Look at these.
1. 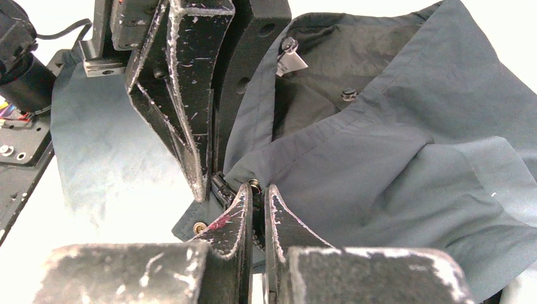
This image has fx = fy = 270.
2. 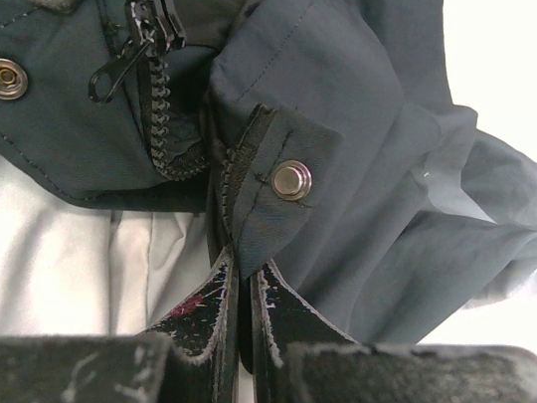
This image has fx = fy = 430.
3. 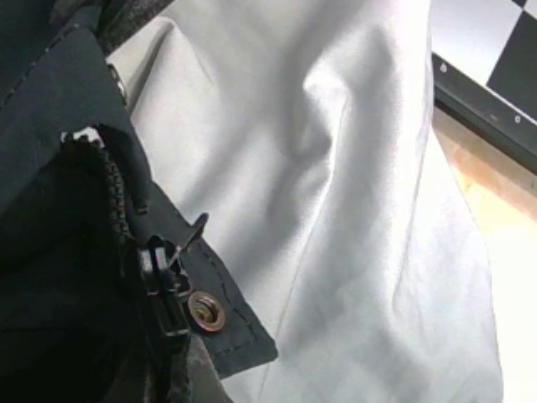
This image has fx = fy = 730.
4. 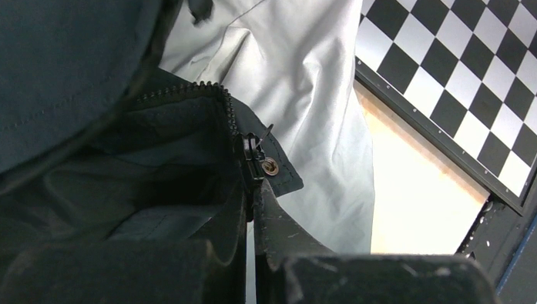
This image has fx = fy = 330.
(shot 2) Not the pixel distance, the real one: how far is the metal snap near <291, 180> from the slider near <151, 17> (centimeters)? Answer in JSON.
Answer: {"estimate_cm": 5.0}
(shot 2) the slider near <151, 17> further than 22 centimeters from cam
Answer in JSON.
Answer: {"estimate": false}
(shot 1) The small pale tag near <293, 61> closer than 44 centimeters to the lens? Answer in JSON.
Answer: {"estimate": true}
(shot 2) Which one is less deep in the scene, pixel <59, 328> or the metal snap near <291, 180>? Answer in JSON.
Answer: {"estimate": "metal snap near <291, 180>"}
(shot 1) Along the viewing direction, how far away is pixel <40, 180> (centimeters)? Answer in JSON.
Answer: {"estimate_cm": 32.5}
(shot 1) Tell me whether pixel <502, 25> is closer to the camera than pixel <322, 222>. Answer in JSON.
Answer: {"estimate": false}
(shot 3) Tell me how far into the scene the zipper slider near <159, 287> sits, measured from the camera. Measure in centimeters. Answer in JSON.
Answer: {"estimate_cm": 12.2}
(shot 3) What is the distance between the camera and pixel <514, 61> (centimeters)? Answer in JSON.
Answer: {"estimate_cm": 29.2}
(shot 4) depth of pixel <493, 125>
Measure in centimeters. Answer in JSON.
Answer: {"estimate_cm": 35.0}
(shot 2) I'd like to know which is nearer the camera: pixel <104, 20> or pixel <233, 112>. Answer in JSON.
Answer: {"estimate": "pixel <104, 20>"}
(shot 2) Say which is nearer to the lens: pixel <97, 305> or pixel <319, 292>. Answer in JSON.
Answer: {"estimate": "pixel <97, 305>"}
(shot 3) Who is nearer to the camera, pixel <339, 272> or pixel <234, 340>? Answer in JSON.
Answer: {"estimate": "pixel <234, 340>"}
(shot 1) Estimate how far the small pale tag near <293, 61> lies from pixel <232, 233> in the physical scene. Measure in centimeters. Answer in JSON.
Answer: {"estimate_cm": 29.8}
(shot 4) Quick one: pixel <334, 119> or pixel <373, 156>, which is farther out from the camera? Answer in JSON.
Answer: {"estimate": "pixel <373, 156>"}
